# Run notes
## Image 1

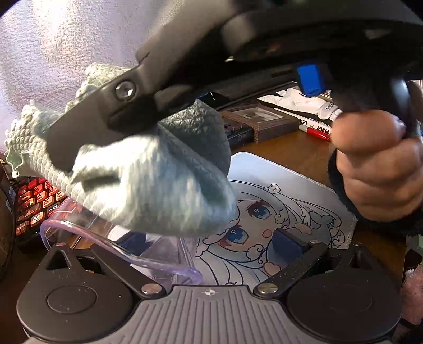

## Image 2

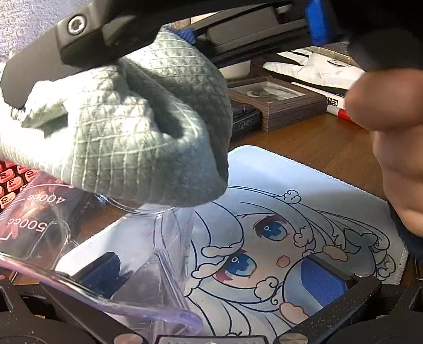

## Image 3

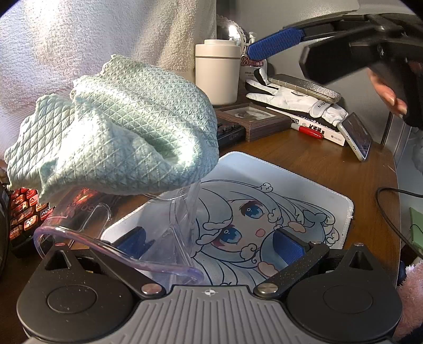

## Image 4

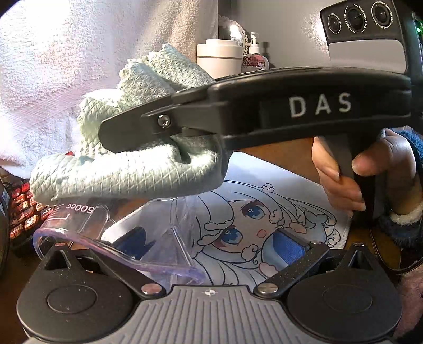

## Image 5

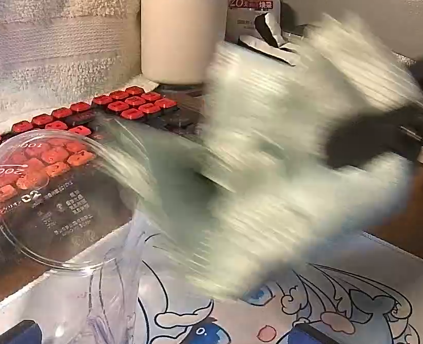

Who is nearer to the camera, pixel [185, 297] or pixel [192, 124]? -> Pixel [185, 297].
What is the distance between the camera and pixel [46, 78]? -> 34.2 cm.
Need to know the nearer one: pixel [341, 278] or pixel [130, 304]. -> Pixel [130, 304].
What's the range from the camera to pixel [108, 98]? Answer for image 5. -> 32.6 cm.
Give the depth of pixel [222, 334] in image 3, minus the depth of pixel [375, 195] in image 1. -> -4.0 cm.
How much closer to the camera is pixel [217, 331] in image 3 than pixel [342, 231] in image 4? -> 12.3 cm.
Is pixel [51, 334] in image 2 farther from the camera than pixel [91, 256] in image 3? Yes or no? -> No.
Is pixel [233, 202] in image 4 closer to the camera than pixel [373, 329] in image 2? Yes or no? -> No.
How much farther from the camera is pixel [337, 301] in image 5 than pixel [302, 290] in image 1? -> 13.4 cm.
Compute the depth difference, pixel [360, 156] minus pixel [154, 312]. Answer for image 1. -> 2.9 cm.
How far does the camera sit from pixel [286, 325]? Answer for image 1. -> 3.9 cm.
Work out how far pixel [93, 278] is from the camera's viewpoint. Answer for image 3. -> 5.5 cm.
